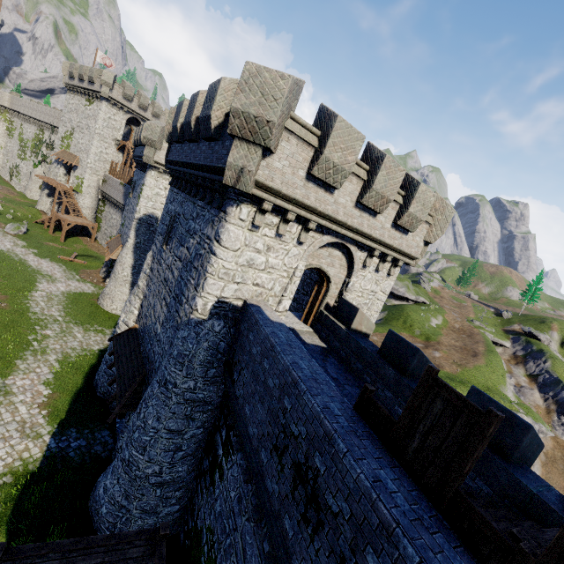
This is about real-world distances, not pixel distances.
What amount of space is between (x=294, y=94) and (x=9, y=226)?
44149mm

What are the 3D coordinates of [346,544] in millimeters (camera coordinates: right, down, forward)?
(946, 3828, 4117)

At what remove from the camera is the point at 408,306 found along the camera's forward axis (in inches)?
2007

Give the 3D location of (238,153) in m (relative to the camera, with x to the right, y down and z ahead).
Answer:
(-1.25, -3.67, 8.08)

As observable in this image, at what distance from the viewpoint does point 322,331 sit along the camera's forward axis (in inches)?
485

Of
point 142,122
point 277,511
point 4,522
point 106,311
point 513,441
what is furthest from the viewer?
point 142,122

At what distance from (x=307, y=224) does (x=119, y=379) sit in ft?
36.3

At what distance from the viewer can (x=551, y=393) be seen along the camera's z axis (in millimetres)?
39844

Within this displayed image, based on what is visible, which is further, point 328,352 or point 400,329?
point 400,329

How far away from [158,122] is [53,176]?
3435 cm

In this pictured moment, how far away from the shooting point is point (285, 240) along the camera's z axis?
1027cm

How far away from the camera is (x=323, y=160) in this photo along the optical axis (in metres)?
8.77

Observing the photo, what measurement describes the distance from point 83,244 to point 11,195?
77.6ft

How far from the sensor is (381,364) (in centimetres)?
924

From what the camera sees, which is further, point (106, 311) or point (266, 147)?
point (106, 311)

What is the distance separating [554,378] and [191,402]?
181 feet

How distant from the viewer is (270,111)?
745 cm

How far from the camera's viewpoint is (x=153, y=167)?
2452 centimetres

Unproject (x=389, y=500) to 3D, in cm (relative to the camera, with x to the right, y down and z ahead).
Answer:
(149, 303, 392)

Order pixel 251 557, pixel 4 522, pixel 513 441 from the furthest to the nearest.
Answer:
1. pixel 4 522
2. pixel 251 557
3. pixel 513 441

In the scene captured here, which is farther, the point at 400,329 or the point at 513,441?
the point at 400,329

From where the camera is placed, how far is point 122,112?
42156 mm

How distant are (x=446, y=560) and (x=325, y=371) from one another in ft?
19.9
